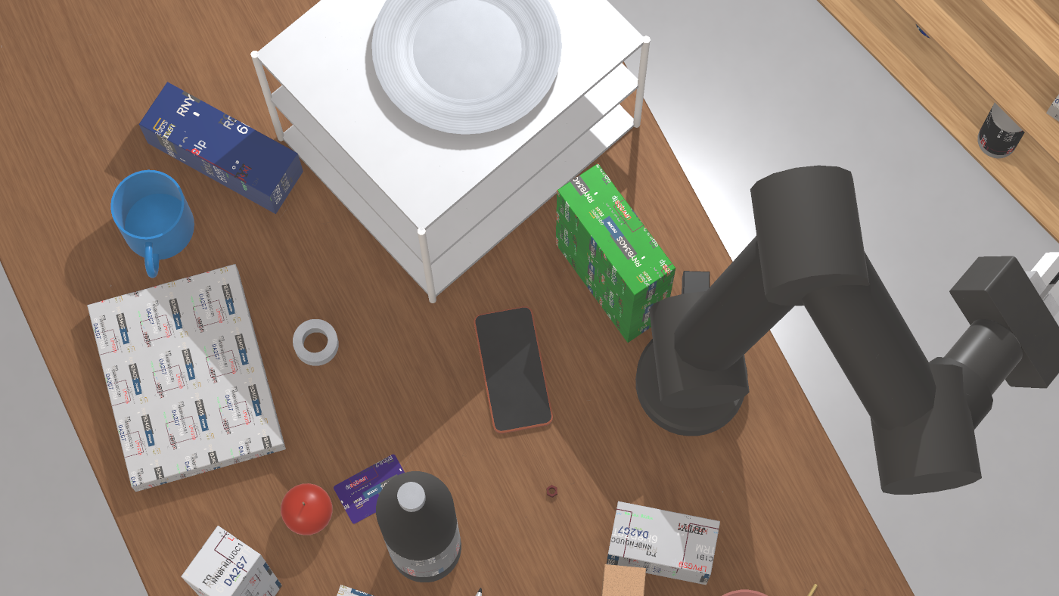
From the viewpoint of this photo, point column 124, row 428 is 2.70 meters away.
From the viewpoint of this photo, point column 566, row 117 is 2.70 meters away.
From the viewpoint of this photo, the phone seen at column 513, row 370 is 2.74 meters away.
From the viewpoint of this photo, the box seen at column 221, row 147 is 2.76 meters away.
